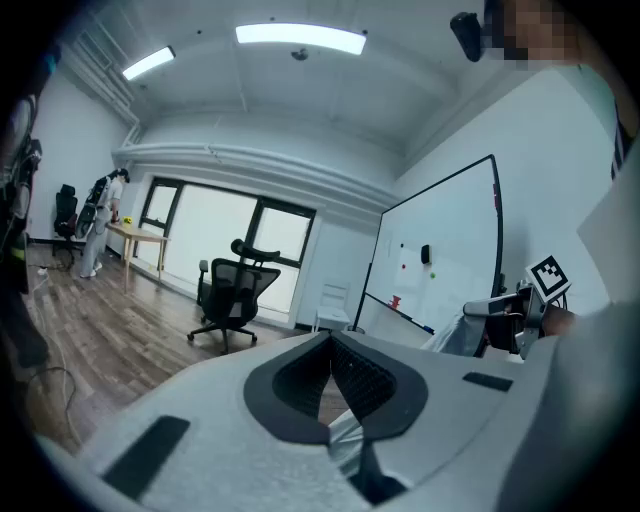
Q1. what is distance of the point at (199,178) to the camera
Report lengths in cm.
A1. 180.2 centimeters

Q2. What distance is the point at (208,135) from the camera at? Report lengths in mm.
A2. 1658 millimeters

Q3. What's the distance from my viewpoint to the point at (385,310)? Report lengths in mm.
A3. 1544 millimeters

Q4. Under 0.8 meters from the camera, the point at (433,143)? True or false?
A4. false

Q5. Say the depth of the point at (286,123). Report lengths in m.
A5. 1.847 meters

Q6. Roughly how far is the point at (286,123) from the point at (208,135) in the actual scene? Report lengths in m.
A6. 1.282 meters

